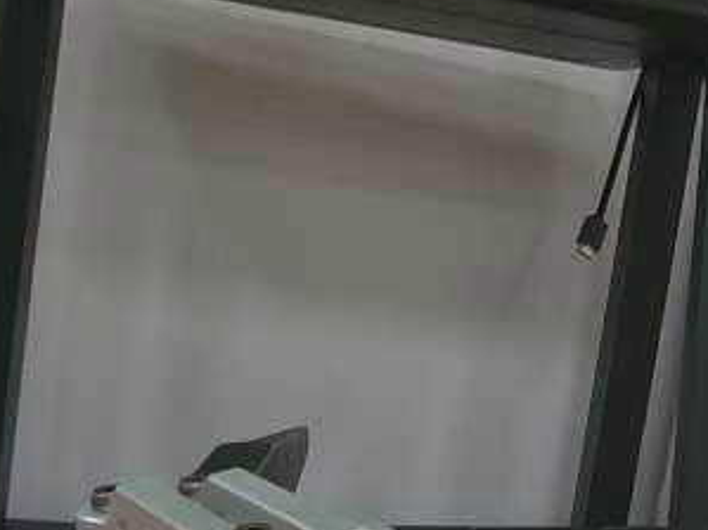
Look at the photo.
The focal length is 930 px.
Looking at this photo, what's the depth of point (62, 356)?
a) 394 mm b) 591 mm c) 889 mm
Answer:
c
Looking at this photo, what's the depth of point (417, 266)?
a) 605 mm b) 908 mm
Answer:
b
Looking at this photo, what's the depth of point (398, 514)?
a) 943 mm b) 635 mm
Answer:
a
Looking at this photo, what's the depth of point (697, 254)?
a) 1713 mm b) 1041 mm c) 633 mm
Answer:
c
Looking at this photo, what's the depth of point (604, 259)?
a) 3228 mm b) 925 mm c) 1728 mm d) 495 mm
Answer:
b
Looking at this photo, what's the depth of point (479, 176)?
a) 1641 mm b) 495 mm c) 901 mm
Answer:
c
